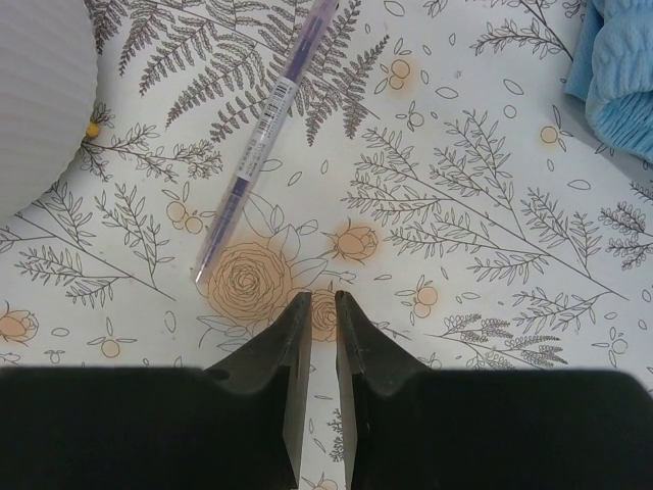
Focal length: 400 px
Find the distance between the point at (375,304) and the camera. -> The point at (375,304) sits about 0.200 m away.
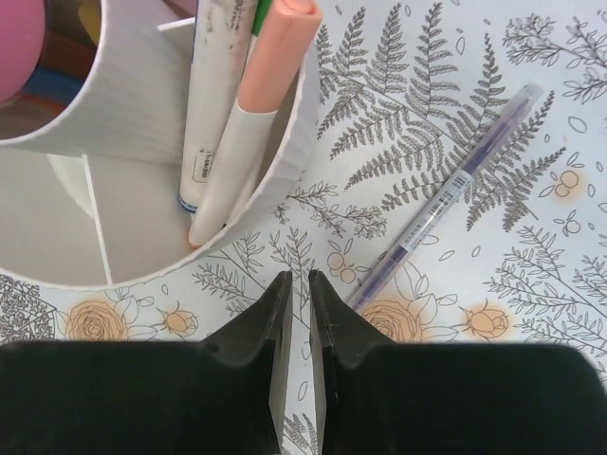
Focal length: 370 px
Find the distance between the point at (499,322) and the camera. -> The point at (499,322) sits about 0.197 m away.
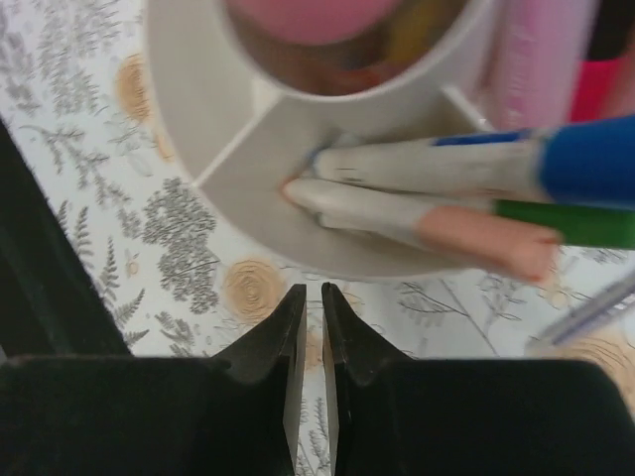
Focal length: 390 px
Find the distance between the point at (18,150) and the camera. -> The point at (18,150) sits about 0.283 m away.
